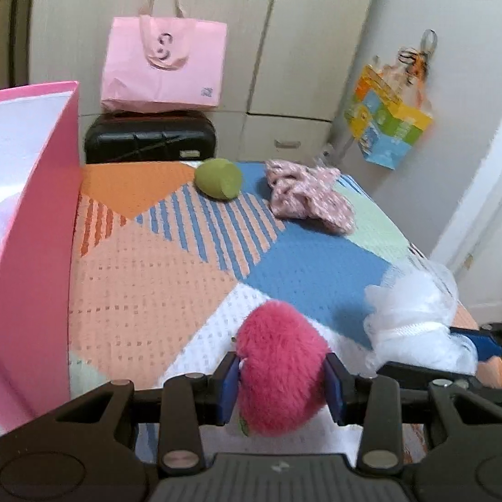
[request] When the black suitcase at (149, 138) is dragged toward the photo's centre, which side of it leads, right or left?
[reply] right
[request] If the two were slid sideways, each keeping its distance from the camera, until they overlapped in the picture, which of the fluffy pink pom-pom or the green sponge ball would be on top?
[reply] the fluffy pink pom-pom
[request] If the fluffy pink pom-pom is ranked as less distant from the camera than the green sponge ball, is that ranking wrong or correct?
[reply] correct
